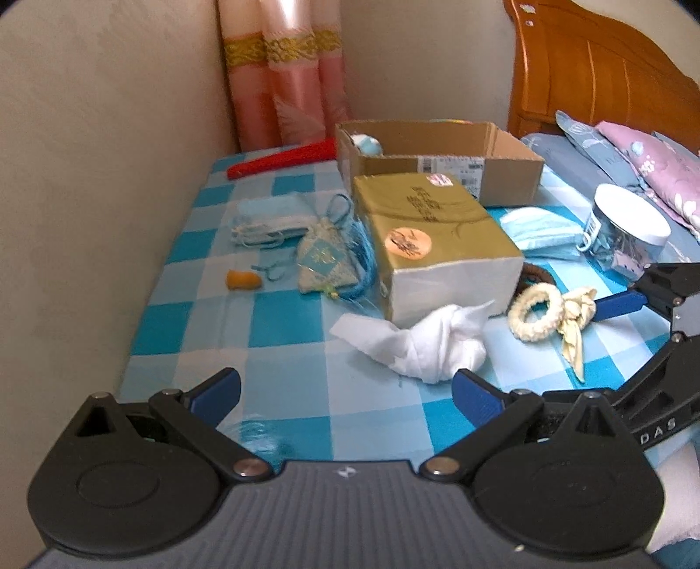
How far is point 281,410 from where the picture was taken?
0.625 ft

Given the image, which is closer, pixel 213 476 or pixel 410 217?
pixel 213 476

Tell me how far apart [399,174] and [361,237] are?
79mm

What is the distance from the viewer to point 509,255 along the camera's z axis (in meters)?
0.19

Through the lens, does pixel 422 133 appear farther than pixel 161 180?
Yes

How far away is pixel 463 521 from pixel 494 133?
482 mm

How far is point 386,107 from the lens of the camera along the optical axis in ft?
3.53

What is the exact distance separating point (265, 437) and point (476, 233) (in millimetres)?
190

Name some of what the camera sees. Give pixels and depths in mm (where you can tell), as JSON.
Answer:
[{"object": "cardboard box", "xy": [442, 164], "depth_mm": 298}, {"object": "white lid", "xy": [626, 228]}, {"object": "sachet pouch", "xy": [324, 263], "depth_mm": 264}, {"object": "white rolled sock", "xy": [431, 344], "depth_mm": 184}, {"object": "gold tissue pack", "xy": [433, 232], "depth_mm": 209}, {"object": "cloth bow", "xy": [536, 317]}]

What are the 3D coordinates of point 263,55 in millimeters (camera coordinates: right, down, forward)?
(-162, -464, 496)

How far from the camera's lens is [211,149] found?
475 millimetres

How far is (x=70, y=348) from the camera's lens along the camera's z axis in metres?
0.15

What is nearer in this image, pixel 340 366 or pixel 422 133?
pixel 340 366

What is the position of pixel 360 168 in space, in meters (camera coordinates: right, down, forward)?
(0.013, -0.118, 0.293)

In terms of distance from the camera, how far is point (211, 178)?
1.468 ft

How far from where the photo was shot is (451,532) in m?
0.04

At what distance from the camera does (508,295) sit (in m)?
0.22

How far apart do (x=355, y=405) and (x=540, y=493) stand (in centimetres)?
15.4
